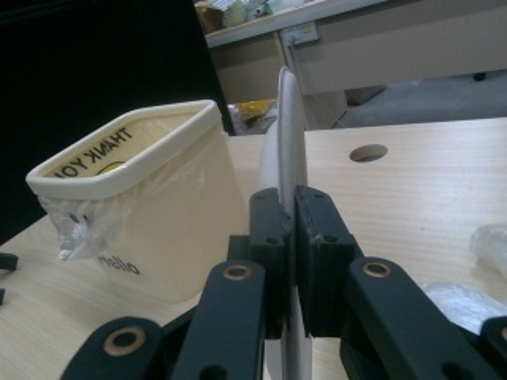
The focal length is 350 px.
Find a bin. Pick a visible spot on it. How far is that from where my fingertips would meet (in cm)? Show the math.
Where the fingertips would meet: at (281, 216), depth: about 11.2 cm
Bin: at (141, 200), depth: about 27.4 cm
Ahead = object depth - fingertip depth = 27.4 - 11.2 = 16.2 cm
Right of the fingertips: about -9.8 cm
Down from the fingertips: about -0.1 cm
Total distance = sqrt(ahead^2 + right^2 + down^2) = sqrt(16.2^2 + (-9.8)^2 + (-0.1)^2) = 18.9 cm
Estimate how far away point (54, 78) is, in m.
1.26
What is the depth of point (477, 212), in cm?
30.8
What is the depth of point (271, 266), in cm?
8.0
